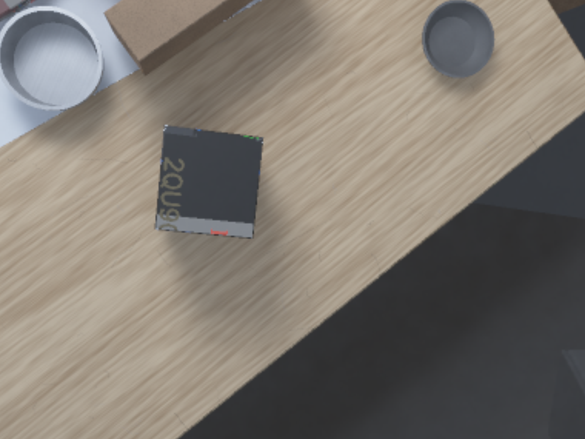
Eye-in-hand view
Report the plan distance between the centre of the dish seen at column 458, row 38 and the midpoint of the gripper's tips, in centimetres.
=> 23.9
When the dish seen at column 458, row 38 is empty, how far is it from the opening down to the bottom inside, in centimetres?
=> 1.4
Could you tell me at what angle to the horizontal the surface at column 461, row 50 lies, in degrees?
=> 0
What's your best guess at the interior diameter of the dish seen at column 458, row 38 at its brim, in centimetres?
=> 5.5
